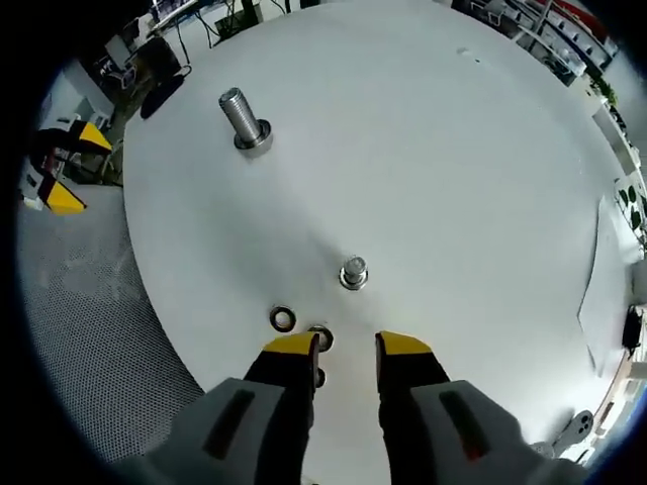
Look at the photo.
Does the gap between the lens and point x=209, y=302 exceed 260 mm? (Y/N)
N
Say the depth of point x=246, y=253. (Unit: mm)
152 mm
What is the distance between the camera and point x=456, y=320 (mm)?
134 mm
